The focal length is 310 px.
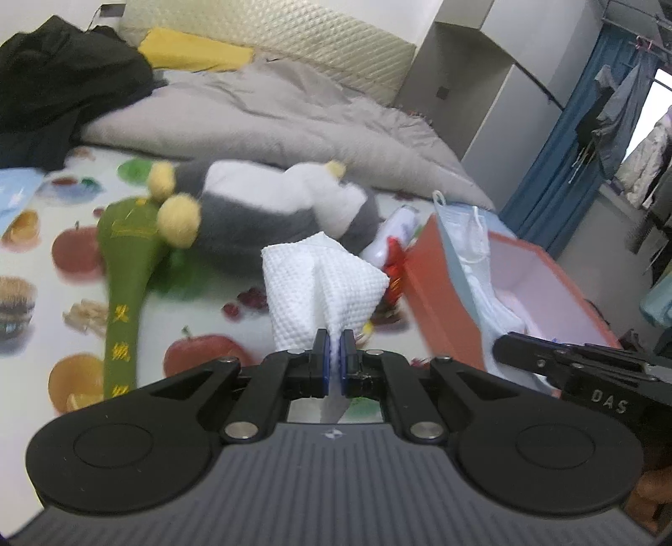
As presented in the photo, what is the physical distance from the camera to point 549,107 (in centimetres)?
170.4

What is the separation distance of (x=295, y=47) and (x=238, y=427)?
1.95 metres

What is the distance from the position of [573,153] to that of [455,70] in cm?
106.2

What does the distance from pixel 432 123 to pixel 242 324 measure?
2220 millimetres

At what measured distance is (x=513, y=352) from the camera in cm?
17.1

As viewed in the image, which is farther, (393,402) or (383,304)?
(383,304)

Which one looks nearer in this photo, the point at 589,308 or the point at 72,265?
the point at 72,265

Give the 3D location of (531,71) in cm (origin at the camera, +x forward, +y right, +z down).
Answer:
(145.1, 126.9, -123.7)

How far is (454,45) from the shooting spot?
66.15 inches

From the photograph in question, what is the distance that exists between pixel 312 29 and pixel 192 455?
1.98 m

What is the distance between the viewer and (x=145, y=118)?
1.565 feet

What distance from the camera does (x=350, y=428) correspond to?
0.202ft

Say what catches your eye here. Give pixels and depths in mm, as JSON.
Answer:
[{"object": "green embroidered pouch", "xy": [125, 269], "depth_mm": 256}, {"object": "white bottle", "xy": [395, 234], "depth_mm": 481}, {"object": "white waffle-textured cloth", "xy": [318, 281], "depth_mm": 185}, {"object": "grey duvet", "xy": [293, 122], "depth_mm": 675}, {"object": "yellow pillow", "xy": [193, 52], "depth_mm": 1186}]

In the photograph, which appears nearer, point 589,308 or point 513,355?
point 513,355

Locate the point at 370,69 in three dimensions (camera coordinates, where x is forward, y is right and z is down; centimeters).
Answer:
(169.8, 22.2, -121.0)

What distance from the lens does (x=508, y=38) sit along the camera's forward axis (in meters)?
1.27

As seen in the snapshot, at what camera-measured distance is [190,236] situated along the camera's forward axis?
269mm

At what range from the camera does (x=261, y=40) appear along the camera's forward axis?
142.9 centimetres
